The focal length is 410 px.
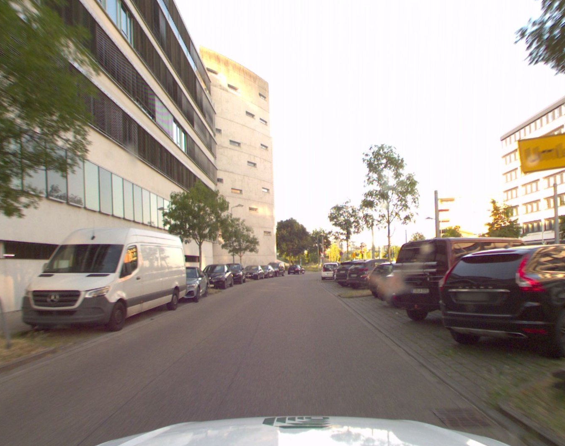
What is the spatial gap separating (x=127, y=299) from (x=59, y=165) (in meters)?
3.66

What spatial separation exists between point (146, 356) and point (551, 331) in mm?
6166

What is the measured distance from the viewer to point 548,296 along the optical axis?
5.50m

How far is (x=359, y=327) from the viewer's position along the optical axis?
369 inches

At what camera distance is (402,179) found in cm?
1920

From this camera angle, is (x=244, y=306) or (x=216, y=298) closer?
(x=244, y=306)

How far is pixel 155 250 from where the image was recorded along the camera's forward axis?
479 inches

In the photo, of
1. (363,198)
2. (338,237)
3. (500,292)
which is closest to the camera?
(500,292)

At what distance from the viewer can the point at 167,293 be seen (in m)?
12.8

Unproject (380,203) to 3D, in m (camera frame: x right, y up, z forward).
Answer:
(4.55, 0.85, 18.94)

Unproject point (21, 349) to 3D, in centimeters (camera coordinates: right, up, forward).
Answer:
(-429, -207, 660)

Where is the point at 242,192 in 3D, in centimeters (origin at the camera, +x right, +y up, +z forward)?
(-537, 388, 5562)

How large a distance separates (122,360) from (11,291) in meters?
9.43

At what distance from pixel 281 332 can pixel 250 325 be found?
4.09ft

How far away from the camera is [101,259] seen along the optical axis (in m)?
11.0

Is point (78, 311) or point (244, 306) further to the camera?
point (244, 306)

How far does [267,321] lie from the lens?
1056cm

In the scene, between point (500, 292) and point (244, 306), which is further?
point (244, 306)

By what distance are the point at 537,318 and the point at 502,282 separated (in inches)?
25.3

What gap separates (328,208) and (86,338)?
93.4 feet

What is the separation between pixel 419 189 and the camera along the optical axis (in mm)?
19788

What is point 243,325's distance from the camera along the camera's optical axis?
9803 millimetres

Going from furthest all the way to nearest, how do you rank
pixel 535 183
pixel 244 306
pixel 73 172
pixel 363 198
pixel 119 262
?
pixel 535 183 → pixel 363 198 → pixel 244 306 → pixel 119 262 → pixel 73 172
